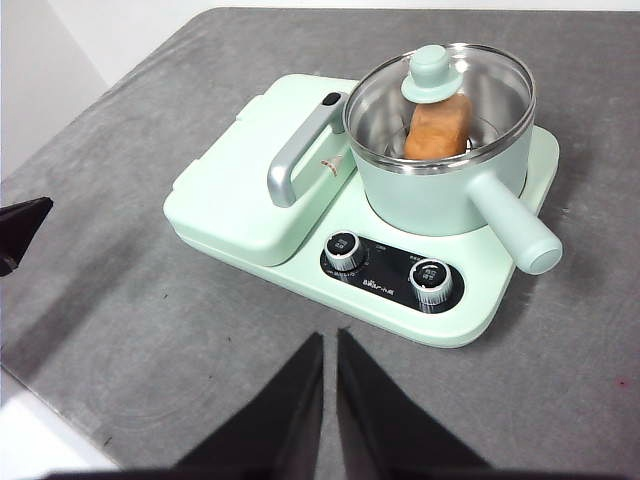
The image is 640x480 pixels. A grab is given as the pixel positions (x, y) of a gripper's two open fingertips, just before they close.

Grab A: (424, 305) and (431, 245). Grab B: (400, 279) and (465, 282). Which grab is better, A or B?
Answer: B

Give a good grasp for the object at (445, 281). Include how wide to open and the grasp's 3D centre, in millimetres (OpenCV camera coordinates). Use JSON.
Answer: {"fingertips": [[399, 290], [464, 280]], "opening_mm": 53, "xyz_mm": [85, 39, 372]}

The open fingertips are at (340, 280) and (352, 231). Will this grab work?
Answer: No

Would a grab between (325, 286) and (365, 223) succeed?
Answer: No

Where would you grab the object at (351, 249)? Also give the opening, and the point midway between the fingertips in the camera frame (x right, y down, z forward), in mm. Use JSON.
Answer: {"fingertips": [[323, 232], [372, 278]], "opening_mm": 77, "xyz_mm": [17, 14, 416]}

